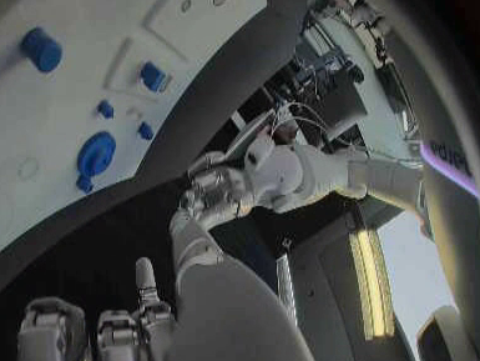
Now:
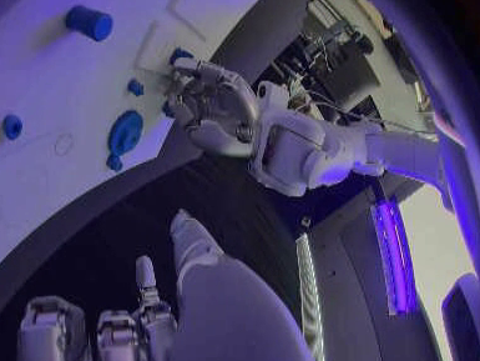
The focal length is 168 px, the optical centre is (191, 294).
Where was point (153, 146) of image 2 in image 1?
[129, 167]
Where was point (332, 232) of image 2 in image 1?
[311, 254]
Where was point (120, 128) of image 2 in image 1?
[90, 149]
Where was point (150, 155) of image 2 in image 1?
[125, 175]
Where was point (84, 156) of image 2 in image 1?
[51, 179]
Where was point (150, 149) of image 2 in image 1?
[125, 169]
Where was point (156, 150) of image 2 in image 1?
[132, 170]
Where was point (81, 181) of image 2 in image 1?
[49, 203]
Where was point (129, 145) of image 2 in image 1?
[100, 167]
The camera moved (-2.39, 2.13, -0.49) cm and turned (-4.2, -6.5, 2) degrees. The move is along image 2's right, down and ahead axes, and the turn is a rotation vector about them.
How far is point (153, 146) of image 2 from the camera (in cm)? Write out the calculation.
In image 1: (129, 167)
Lens distortion: too large to triangulate
Estimated depth: about 29.9 cm
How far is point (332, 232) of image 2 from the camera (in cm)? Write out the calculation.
In image 1: (311, 254)
Lens distortion: too large to triangulate
Estimated depth: about 195.0 cm
